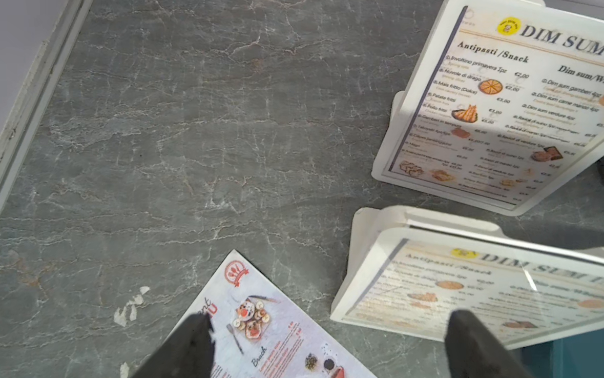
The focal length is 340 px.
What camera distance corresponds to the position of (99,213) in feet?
1.242

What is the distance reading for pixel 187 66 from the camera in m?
0.410

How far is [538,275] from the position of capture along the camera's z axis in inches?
7.07

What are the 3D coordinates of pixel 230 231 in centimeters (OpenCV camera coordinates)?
(-7.3, 3.8, 37.5)

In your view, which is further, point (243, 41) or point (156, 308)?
point (243, 41)

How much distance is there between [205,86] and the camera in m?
0.405

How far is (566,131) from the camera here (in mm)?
259

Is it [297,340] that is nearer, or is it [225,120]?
[297,340]

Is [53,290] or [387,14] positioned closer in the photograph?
[53,290]

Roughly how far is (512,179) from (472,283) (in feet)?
0.547

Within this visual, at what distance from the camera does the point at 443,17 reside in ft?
0.675

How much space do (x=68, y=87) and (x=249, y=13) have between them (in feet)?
0.744

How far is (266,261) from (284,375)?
97 mm

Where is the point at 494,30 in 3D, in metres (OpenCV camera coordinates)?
(0.124, -0.096, 0.205)

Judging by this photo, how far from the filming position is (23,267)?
0.369 metres

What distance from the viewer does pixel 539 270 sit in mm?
175

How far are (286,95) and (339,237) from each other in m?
0.164
